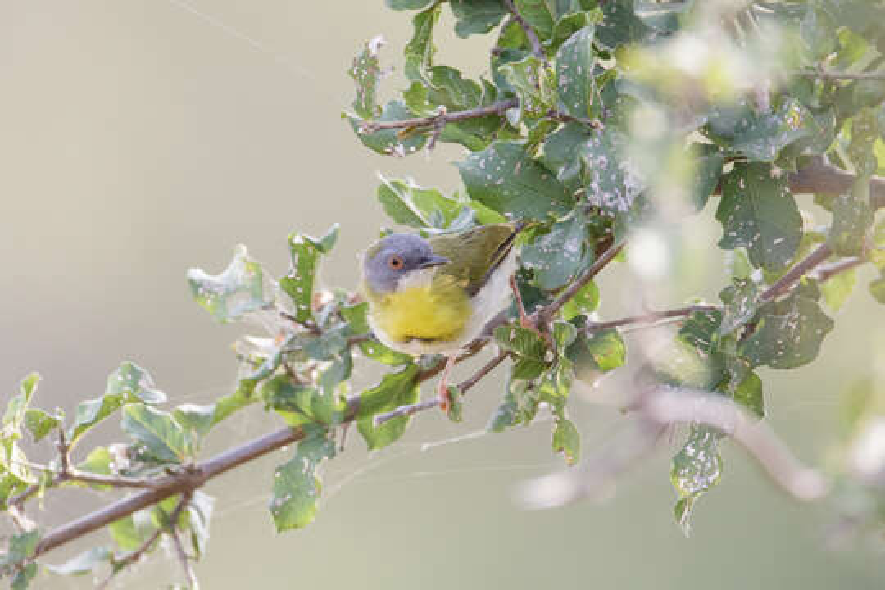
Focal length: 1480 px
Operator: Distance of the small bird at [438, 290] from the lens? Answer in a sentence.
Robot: Its depth is about 68.3 cm.
